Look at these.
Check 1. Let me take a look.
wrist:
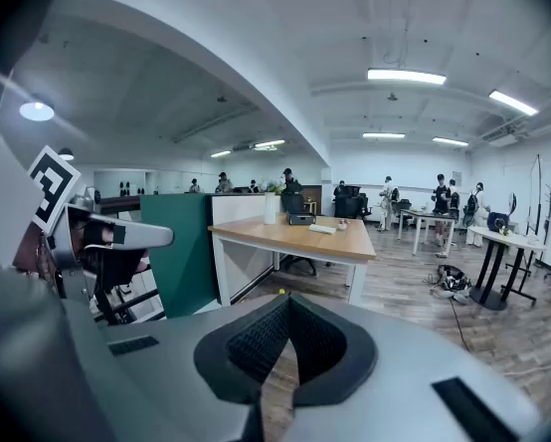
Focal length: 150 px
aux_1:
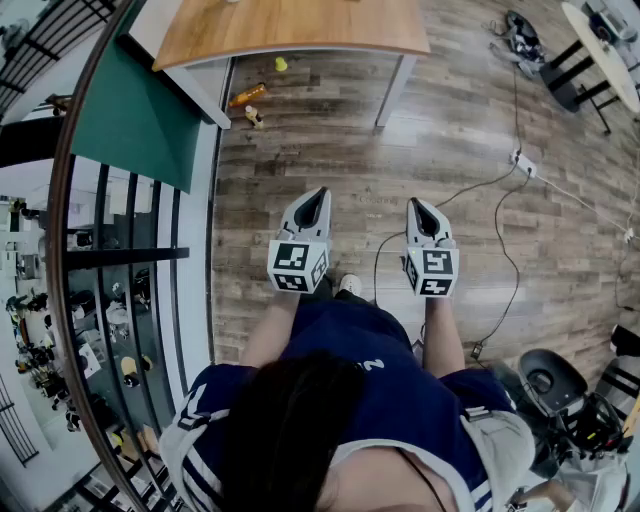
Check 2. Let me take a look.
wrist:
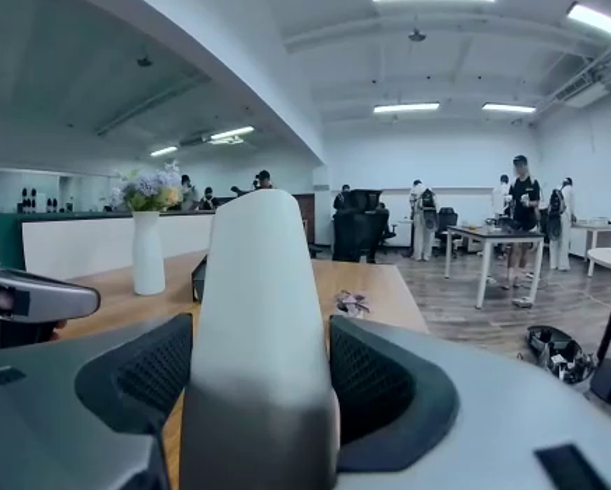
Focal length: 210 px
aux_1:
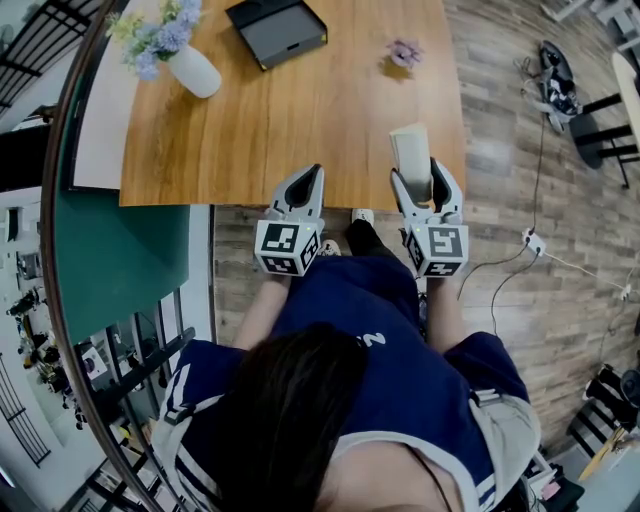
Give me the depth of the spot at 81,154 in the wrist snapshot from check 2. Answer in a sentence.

I'd say 10.5 feet.

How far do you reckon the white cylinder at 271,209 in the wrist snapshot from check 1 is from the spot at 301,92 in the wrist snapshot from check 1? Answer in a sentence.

I get 9.2 feet.

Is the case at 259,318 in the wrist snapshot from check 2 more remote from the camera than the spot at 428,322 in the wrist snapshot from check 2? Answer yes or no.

No.

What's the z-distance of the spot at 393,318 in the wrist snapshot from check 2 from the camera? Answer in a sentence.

Its depth is about 1.6 feet.

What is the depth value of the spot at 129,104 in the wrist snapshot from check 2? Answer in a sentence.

I'd say 9.2 feet.

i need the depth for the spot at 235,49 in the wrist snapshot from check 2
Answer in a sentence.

It's 4.2 feet away.

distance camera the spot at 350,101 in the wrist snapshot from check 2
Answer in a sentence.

It's 12.3 feet away.

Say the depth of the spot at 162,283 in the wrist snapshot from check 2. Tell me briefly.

About 1.7 feet from the camera.

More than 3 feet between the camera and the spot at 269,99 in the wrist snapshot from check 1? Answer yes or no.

Yes.

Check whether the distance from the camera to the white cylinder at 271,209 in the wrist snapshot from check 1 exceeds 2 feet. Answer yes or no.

Yes.

